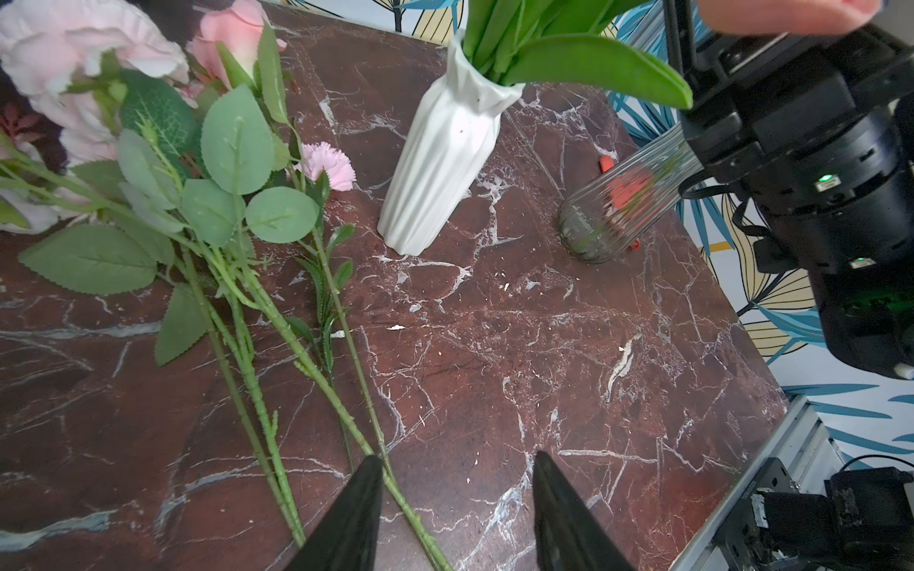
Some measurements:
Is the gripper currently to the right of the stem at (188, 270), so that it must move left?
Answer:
yes
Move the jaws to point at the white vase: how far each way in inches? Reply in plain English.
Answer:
Move 0.1 in left and 2.9 in up to align with the white vase.
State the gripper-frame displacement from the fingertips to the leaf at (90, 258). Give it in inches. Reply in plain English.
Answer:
Go 9.6 in left, 0.2 in up and 5.3 in forward.
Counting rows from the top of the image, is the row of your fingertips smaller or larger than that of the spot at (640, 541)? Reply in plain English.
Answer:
The row number is smaller for the fingertips.
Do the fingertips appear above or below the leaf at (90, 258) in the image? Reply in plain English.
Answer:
The fingertips appear below the leaf at (90, 258) in the image.
